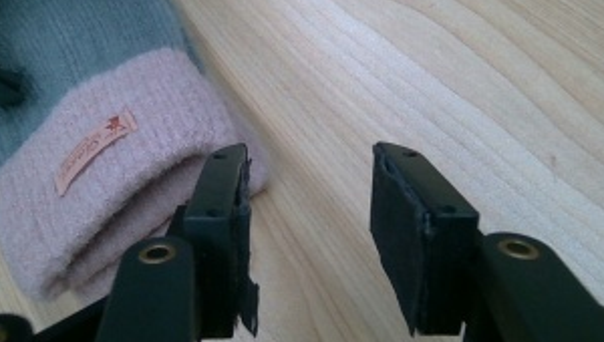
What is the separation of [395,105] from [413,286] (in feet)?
0.330

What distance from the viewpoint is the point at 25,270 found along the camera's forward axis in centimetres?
13.4

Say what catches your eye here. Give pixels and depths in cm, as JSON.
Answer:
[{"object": "pink cuff", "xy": [121, 180], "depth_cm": 13.0}]

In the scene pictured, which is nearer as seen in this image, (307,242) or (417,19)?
(307,242)

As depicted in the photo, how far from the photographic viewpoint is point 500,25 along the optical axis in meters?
0.174

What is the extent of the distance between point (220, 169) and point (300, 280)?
7.3 centimetres

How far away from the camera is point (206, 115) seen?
0.138 metres

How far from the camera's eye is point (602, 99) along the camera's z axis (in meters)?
0.161

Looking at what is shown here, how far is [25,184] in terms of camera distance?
0.457 feet

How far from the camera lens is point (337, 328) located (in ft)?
0.470

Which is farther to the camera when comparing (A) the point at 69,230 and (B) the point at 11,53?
(B) the point at 11,53

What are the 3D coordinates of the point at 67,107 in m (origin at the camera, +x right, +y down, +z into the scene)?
(-0.080, -0.022, 0.144)

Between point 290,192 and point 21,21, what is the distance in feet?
0.470

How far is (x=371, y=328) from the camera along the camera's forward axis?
143 millimetres

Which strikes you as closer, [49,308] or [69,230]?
[69,230]

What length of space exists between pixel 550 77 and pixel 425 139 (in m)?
0.053

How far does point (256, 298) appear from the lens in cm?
14.8

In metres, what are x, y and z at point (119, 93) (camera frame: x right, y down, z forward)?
(-0.062, -0.026, 0.144)
